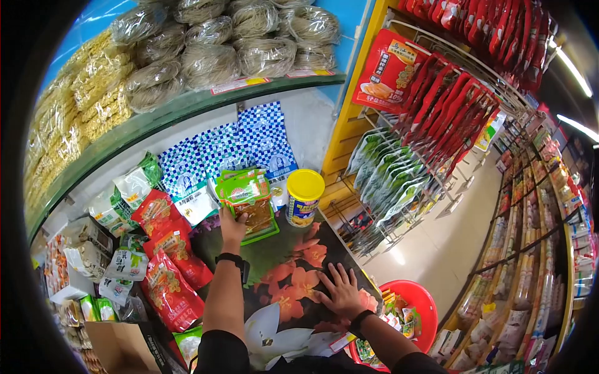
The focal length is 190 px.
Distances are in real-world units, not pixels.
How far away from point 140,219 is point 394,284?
118.7 centimetres

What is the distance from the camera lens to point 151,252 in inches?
16.97

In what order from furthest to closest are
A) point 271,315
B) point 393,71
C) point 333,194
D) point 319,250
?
point 333,194 > point 319,250 > point 271,315 > point 393,71

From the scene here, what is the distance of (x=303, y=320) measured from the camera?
472 mm

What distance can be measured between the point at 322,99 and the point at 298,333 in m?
0.65

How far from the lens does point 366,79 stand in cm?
30.7

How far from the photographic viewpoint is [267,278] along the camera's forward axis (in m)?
0.53

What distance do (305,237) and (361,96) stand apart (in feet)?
1.53

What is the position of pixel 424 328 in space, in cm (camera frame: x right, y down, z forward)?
(60.3, 76.9, 71.2)

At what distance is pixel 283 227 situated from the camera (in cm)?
63.4

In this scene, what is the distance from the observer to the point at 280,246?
0.59 metres

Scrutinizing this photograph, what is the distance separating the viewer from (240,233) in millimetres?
507

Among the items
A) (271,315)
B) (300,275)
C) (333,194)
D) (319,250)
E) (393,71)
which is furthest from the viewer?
(333,194)

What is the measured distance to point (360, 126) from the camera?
0.47 metres

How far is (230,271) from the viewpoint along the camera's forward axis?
39.1cm

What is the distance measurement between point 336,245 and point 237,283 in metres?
0.36

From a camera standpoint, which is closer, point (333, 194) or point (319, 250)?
point (319, 250)

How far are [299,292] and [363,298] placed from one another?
0.675ft

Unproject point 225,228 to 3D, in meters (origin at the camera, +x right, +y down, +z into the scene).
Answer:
(-0.249, 0.113, 0.491)

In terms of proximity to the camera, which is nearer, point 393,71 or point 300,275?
point 393,71

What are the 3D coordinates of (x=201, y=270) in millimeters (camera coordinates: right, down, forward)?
(-343, 248, 467)

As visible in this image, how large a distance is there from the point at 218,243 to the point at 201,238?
2.66 inches

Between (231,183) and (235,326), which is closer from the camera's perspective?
(235,326)
